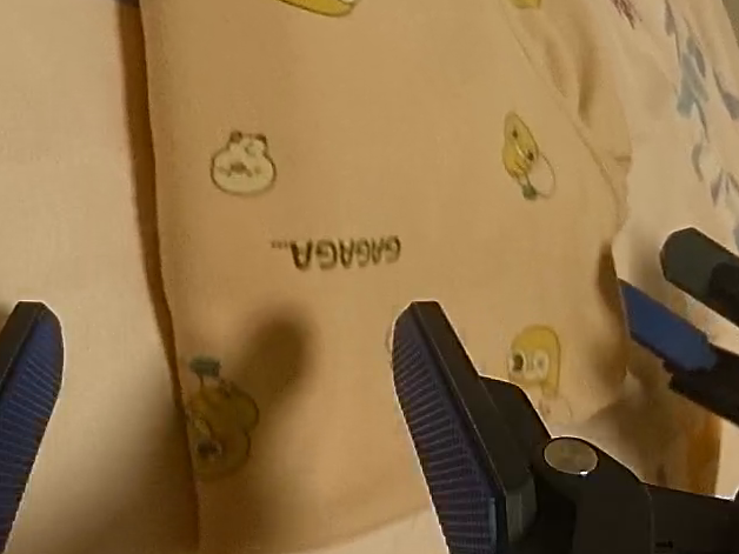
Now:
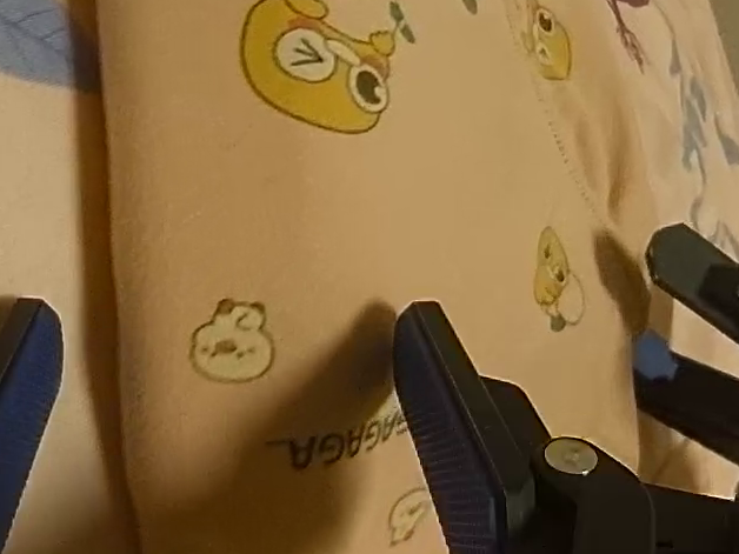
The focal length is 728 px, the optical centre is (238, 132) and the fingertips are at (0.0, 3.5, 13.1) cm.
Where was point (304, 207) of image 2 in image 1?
[295, 67]
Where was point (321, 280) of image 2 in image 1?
[312, 126]
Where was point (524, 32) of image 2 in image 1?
out of view
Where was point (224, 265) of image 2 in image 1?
[233, 109]
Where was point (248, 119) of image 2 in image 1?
[247, 2]
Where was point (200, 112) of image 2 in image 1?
out of view
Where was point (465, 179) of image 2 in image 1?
[434, 65]
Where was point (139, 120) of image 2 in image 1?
[164, 9]
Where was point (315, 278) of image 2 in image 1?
[307, 123]
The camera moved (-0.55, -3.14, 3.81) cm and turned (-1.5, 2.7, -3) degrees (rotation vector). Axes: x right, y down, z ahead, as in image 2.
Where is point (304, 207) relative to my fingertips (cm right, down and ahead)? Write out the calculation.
Same point in image 1: (295, 67)
Lens distortion: small
With the camera's turn undone = (295, 67) rotated by (1.5, -2.7, 3) degrees = (265, 50)
Disparity in y = 50 - 207 = -157 px
Pixels from centre = 50 - 132 = -82 px
Depth = (focal length * move down - pixels from centre * move ahead) / disparity = (728 * (-3.14) - (-82) * 3.81) / (-157) = (-2285.92 - (-312.42)) / (-157) = -1973.5 / (-157) = 12.6 cm
Right of the camera = (x - centre x) * depth / focal length = (304 - 238) * 12.6 / 728 = 1.1 cm
Down from the camera = (y - centre y) * depth / focal length = (207 - 132) * 12.6 / 728 = 1.3 cm
From the fingertips = (right, down, depth) - fingertips = (1.1, 1.3, 12.6) - (0.0, 3.5, 13.1) = (1.1, -2.2, -0.5) cm
Would the fingertips close on that exact spot? no
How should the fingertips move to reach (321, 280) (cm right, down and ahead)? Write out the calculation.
Same point in image 1: (312, 126)
Lens distortion: small
With the camera's turn undone = (312, 126) rotated by (1.5, -2.7, 3) degrees = (278, 110)
Disparity in y = 110 - 280 = -170 px
Pixels from centre = 110 - 132 = -22 px
Depth = (focal length * move down - pixels from centre * move ahead) / disparity = (728 * (-3.14) - (-22) * 3.81) / (-170) = (-2285.92 - (-83.82)) / (-170) = -2202.1 / (-170) = 13.0 cm
Right of the camera = (x - centre x) * depth / focal length = (321 - 238) * 13.0 / 728 = 1.5 cm
Down from the camera = (y - centre y) * depth / focal length = (280 - 132) * 13.0 / 728 = 2.6 cm
From the fingertips = (right, down, depth) - fingertips = (1.5, 2.6, 13.0) - (0.0, 3.5, 13.1) = (1.5, -0.9, -0.1) cm
Would the fingertips close on that exact spot? yes
